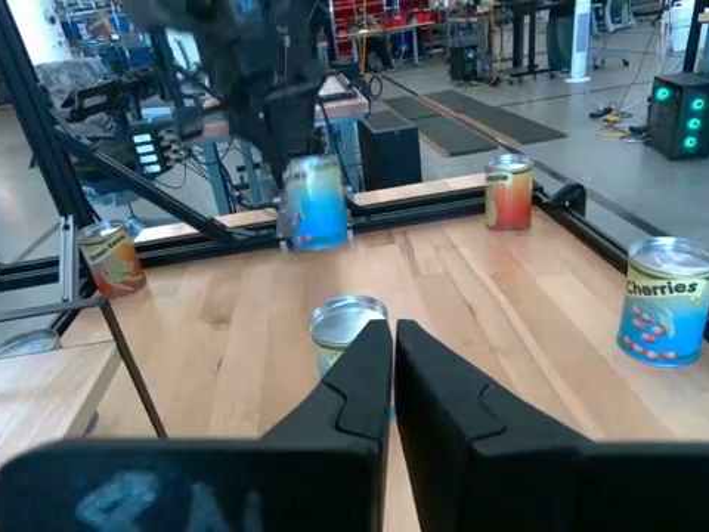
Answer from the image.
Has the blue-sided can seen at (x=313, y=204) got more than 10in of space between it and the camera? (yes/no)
yes
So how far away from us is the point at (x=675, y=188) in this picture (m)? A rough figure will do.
2.79m
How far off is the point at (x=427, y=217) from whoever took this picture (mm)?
792mm
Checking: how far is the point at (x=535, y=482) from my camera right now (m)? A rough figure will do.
0.05m
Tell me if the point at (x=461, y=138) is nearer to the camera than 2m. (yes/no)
no
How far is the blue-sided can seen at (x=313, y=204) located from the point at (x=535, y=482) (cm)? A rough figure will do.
70cm
